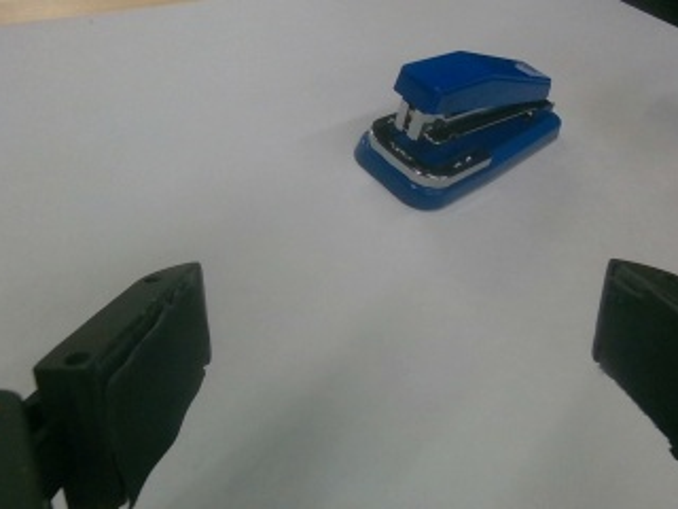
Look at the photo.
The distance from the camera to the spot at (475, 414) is 15.8 centimetres.
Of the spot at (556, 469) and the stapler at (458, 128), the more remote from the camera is the stapler at (458, 128).
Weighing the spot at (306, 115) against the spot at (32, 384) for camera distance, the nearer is the spot at (32, 384).
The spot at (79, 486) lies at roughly 6.5 centimetres from the camera.
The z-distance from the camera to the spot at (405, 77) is 19.7 centimetres.
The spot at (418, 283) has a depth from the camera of 19.2 centimetres.
